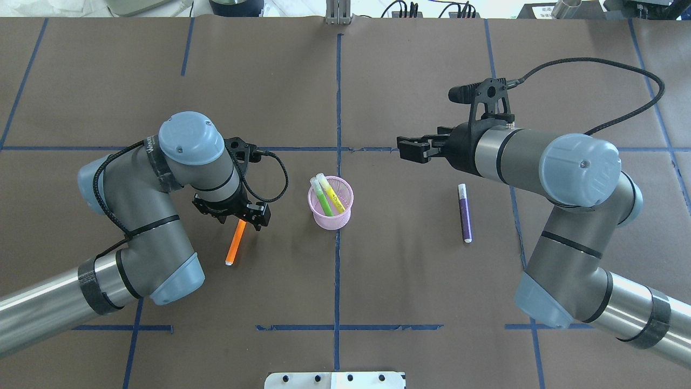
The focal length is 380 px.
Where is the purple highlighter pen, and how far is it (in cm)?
(465, 216), 83.3 cm
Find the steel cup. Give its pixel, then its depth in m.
(563, 9), 1.075 m
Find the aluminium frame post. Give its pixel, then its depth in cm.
(338, 12), 99.2 cm
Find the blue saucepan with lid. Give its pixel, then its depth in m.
(222, 8), 1.103 m
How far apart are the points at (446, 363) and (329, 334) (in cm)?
23.5
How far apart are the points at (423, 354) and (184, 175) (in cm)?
54.9
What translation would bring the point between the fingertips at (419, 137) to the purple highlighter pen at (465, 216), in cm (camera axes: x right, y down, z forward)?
13.0, 15.1, 15.2
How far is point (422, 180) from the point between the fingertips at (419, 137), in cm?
20.7
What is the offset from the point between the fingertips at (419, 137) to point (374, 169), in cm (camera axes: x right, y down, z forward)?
-6.6, 4.5, 20.6
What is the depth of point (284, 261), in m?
0.80
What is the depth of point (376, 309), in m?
0.77
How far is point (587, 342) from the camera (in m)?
0.75
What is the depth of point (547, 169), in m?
0.41
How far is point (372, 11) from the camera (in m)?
1.19
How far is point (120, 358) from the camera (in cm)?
73.3
